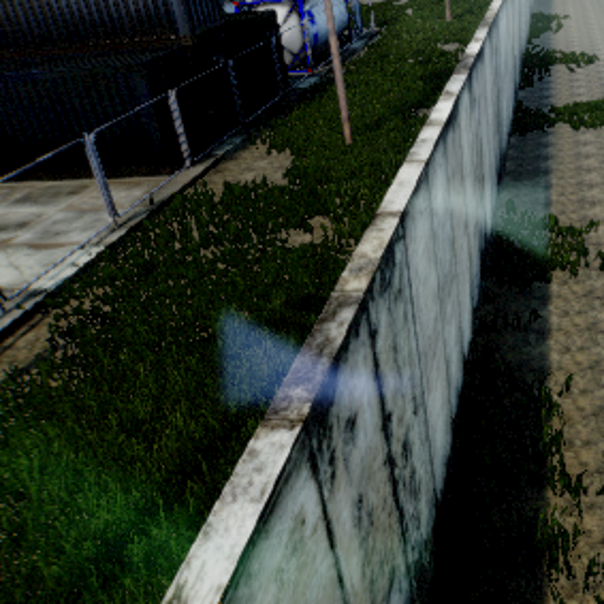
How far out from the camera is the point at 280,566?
10.1ft

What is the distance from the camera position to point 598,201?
13.7m

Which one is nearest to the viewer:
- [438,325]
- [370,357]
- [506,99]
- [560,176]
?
[370,357]

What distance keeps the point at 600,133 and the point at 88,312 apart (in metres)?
13.4

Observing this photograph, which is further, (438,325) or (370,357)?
(438,325)

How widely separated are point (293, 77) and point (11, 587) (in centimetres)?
2473

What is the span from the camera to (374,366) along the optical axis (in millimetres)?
4552

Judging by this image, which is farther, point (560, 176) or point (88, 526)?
point (560, 176)

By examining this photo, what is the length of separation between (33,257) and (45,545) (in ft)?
30.3

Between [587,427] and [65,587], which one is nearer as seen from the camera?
[65,587]

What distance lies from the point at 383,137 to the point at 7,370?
37.0ft

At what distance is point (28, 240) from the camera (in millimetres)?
16809

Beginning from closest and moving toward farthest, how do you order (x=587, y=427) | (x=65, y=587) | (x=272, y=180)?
(x=65, y=587), (x=587, y=427), (x=272, y=180)

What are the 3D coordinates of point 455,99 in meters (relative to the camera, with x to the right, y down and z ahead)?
(1.90, -2.48, 8.06)

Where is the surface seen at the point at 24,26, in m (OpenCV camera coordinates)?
(-7.94, -8.15, 21.37)

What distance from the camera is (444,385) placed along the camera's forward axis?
732cm

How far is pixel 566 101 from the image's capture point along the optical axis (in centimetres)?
2041

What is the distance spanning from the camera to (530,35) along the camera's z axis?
97.6ft

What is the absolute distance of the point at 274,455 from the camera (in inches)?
125

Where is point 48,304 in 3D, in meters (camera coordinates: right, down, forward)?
(-4.56, 0.00, 13.57)

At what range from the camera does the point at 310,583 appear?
3.44 meters

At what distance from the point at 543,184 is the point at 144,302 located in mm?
8973

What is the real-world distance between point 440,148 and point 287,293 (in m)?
5.49
